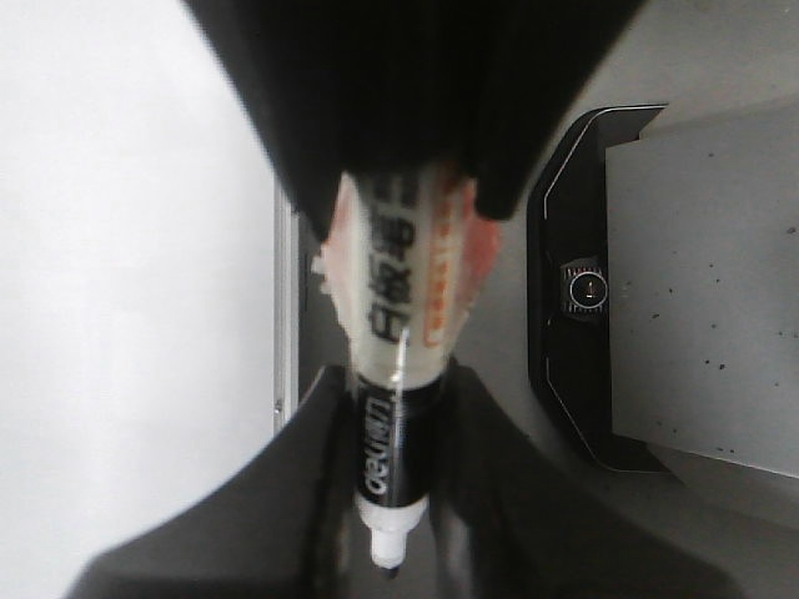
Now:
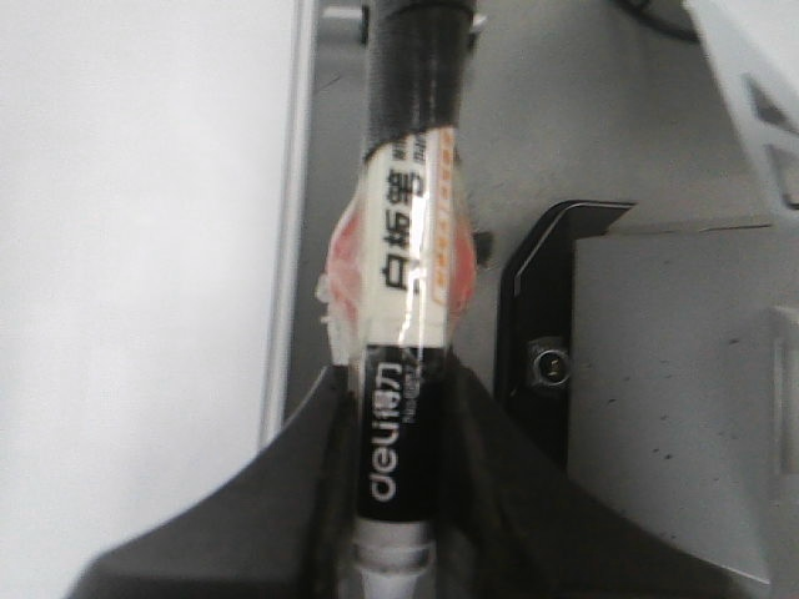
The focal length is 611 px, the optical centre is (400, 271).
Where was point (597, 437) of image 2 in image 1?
[642, 355]
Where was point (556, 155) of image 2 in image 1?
hidden
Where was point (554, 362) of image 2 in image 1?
[591, 284]
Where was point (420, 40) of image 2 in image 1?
moved
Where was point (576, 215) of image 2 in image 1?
[605, 122]
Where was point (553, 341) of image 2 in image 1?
[588, 262]
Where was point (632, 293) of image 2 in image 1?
[671, 198]
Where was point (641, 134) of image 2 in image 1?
[669, 29]
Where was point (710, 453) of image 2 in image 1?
[769, 358]
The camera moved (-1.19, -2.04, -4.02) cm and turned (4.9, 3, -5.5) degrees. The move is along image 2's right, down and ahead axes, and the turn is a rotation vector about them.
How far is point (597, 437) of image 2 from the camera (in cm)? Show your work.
Match in image 1: (642, 355)
Lens distortion: small
Corrected for the turn = (642, 355) rotated by (-4.9, -3, 5.5) degrees = (598, 428)
Shift in y = 428 − 437 = -9 px, too small to triangulate
Depth by eye ≈ 75.9 cm
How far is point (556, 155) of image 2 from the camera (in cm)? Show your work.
Match in image 1: hidden, so can't triangulate
Depth by eye ≈ 112.8 cm
